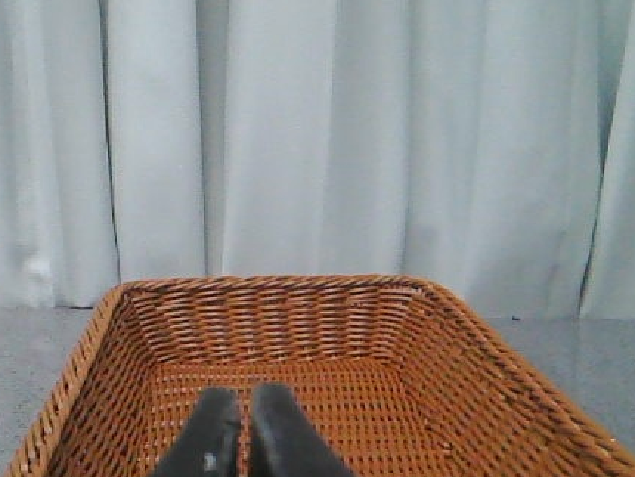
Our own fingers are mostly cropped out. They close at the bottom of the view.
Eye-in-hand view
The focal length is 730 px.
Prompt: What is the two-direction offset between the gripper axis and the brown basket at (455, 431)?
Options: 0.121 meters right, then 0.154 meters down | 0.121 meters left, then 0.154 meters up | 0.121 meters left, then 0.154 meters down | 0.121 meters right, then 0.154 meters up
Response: 0.121 meters right, then 0.154 meters down

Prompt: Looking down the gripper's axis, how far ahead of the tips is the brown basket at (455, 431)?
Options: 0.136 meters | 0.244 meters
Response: 0.244 meters

